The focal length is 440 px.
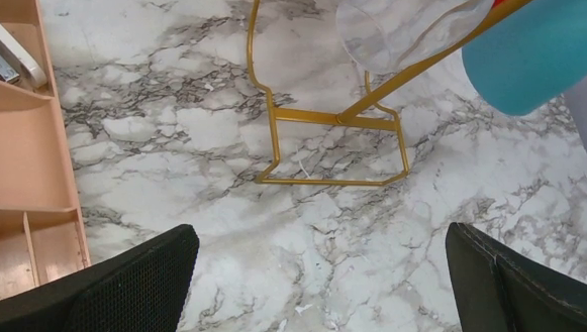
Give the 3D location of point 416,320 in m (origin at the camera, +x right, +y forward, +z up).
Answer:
(0.131, 0.449, -0.164)

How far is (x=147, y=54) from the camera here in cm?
40.6

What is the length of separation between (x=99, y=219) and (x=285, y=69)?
0.235 meters

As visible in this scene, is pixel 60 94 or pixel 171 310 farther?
pixel 60 94

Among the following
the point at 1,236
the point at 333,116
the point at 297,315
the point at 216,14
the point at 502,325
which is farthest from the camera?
the point at 216,14

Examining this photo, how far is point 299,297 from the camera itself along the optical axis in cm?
39.9

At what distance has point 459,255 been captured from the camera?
0.425ft

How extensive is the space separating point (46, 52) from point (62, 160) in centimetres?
8.0

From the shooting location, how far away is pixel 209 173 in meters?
0.398

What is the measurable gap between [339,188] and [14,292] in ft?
0.930

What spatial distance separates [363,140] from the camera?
489 mm

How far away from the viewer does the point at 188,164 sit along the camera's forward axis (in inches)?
15.42

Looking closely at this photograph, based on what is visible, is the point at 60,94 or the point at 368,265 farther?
the point at 368,265

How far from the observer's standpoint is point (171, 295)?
0.130 meters

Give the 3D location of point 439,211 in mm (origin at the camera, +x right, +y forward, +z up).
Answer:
(177, 510, -55)

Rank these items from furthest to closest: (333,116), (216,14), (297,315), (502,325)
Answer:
(216,14)
(333,116)
(297,315)
(502,325)

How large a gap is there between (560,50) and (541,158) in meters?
0.424

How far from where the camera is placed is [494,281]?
99 mm

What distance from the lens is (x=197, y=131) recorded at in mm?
405

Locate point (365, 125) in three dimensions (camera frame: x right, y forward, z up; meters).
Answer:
(0.073, 0.435, 0.040)

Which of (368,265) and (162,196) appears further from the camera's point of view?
(368,265)

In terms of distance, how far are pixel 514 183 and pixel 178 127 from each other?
465mm

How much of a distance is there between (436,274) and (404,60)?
297 millimetres
